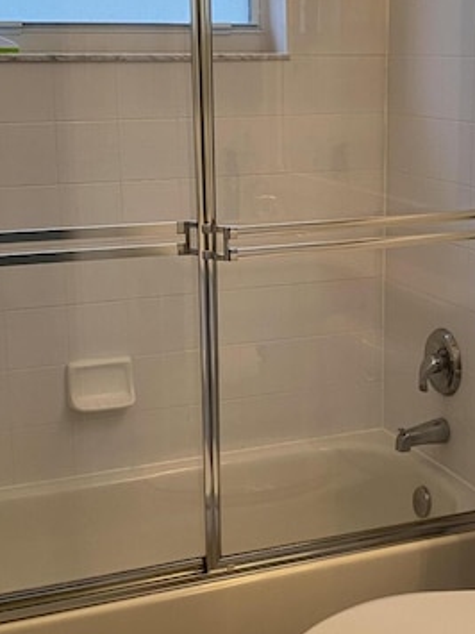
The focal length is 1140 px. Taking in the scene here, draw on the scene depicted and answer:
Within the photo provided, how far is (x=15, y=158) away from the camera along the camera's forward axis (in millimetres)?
2713

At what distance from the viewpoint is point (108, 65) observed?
274cm

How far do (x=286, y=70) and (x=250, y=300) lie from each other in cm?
59

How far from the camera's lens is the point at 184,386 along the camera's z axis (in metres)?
2.68

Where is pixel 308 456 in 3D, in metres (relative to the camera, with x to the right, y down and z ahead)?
(0.18, 0.35, 2.86)

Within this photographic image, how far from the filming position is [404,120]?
2.87 m

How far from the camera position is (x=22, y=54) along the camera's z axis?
2.73 metres

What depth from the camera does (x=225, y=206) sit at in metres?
2.50

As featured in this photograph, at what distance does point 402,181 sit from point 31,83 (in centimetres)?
92

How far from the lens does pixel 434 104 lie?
2.80 metres

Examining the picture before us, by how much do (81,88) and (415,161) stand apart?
832 millimetres

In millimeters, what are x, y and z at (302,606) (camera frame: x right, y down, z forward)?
(145, 639, 2513)

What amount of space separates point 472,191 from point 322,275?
0.42m

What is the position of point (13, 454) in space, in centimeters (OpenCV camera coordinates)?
(-54, 34, 284)

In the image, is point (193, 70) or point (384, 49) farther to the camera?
point (384, 49)

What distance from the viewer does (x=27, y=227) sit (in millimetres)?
2648

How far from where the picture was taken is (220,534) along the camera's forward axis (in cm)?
253

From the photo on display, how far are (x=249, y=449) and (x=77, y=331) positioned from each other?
19.7 inches

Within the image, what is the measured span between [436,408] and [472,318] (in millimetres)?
285
